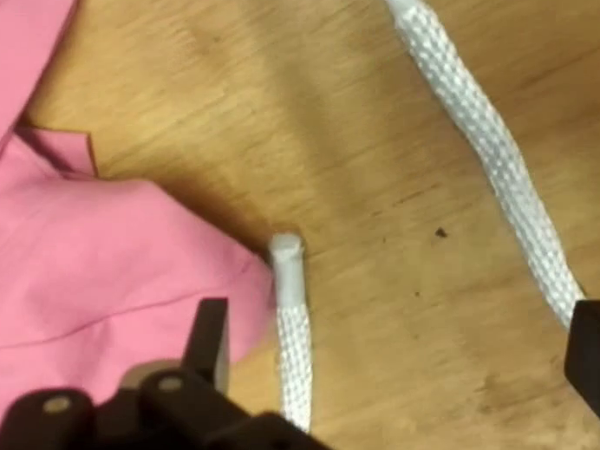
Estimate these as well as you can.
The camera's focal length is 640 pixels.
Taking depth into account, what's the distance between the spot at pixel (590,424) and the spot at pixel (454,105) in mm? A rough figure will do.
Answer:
about 154 mm
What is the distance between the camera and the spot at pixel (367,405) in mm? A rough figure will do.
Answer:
about 288 mm
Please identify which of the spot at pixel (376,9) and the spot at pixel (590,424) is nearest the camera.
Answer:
the spot at pixel (376,9)
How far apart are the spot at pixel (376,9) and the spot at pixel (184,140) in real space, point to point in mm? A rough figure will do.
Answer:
about 88 mm
